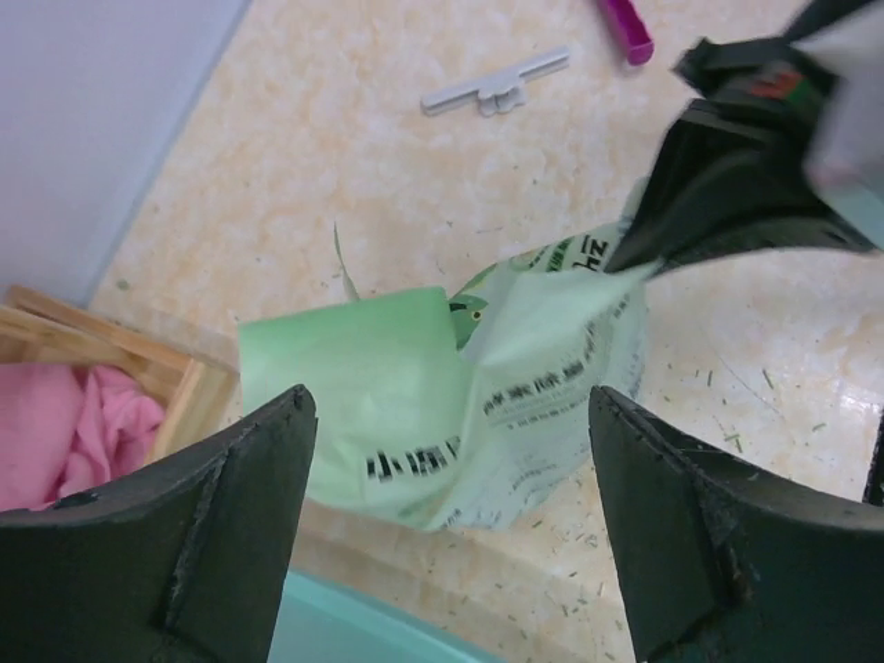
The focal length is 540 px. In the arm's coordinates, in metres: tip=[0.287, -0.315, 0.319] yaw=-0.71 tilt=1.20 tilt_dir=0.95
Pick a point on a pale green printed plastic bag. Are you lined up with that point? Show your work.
Pale green printed plastic bag: pixel (437, 435)
Spot straight below the gripper: (517, 452)
Error right in the image ≈ -0.028 m
Error up in the image ≈ 0.002 m
Image right, in the arm's axes = (cos(yaw), sin(yaw)) = (cos(-0.71), sin(-0.71)) = (0.758, -0.652)
Image up, in the arm's axes = (-sin(yaw), cos(yaw)) = (0.652, 0.758)
Move = error right × image right + error up × image up = -0.028 × (0.758, -0.652) + 0.002 × (0.652, 0.758) = (-0.020, 0.020) m
Goal = tip + move = (0.287, -0.315) + (-0.020, 0.020) = (0.267, -0.295) m
Distance to move = √((-0.020)² + 0.020²) = 0.028 m
Lined up (within 0.02 m)? 0.028 ≥ 0.02, so no
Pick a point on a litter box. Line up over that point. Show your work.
Litter box: pixel (329, 622)
Spot straight below the gripper: (517, 452)
Error right in the image ≈ -0.130 m
Error up in the image ≈ -0.094 m
Image right, in the arm's axes = (cos(yaw), sin(yaw)) = (cos(-0.71), sin(-0.71)) = (0.758, -0.652)
Image up, in the arm's axes = (-sin(yaw), cos(yaw)) = (0.652, 0.758)
Move = error right × image right + error up × image up = -0.130 × (0.758, -0.652) + (-0.094) × (0.652, 0.758) = (-0.160, 0.014) m
Goal = tip + move = (0.287, -0.315) + (-0.160, 0.014) = (0.127, -0.301) m
Distance to move = √((-0.160)² + 0.014²) = 0.161 m
Lined up already (within 0.02 m)? 0.161 ≥ 0.02, so no
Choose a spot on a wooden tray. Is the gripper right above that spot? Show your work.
Wooden tray: pixel (42, 330)
Spot straight below the gripper: (517, 452)
Error right in the image ≈ -0.360 m
Error up in the image ≈ 0.100 m
Image right, in the arm's axes = (cos(yaw), sin(yaw)) = (cos(-0.71), sin(-0.71)) = (0.758, -0.652)
Image up, in the arm's axes = (-sin(yaw), cos(yaw)) = (0.652, 0.758)
Move = error right × image right + error up × image up = -0.360 × (0.758, -0.652) + 0.100 × (0.652, 0.758) = (-0.208, 0.311) m
Goal = tip + move = (0.287, -0.315) + (-0.208, 0.311) = (0.079, -0.004) m
Distance to move = √((-0.208)² + 0.311²) = 0.374 m
Lined up (within 0.02 m)? 0.374 ≥ 0.02, so no
